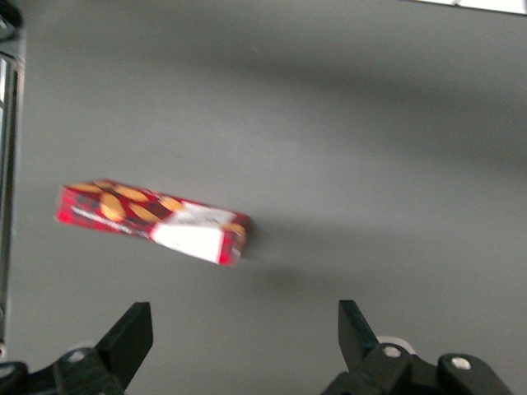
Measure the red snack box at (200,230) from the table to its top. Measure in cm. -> 10.8
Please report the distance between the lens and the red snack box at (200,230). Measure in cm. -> 35.6
